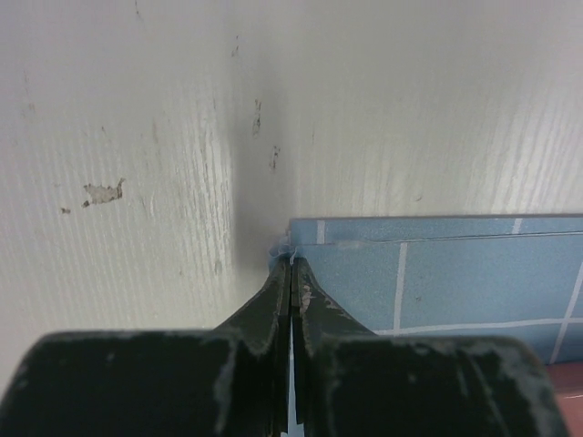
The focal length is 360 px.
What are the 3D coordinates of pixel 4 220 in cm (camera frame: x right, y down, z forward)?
(-11.4, 0.1, 13.7)

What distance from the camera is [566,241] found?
15.3 centimetres

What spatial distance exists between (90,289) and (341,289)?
0.353 ft

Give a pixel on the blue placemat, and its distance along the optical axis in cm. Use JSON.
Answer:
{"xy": [437, 273], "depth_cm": 15.5}

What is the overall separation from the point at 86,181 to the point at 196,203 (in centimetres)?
4.1

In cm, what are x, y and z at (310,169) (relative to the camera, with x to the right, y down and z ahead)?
(0.5, -1.8, 13.6)

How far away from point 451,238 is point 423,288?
0.084 ft

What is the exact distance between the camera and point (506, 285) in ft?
0.521

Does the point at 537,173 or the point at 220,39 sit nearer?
the point at 220,39

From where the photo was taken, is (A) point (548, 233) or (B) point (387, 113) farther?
(A) point (548, 233)

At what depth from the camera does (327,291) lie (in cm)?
15.5

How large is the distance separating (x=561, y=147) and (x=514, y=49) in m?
0.044

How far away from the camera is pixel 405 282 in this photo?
0.156 metres

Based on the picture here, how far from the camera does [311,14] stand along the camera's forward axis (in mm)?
116

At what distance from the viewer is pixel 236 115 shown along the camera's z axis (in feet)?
0.417

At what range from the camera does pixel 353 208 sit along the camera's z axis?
14.3 centimetres

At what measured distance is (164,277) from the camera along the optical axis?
150 millimetres
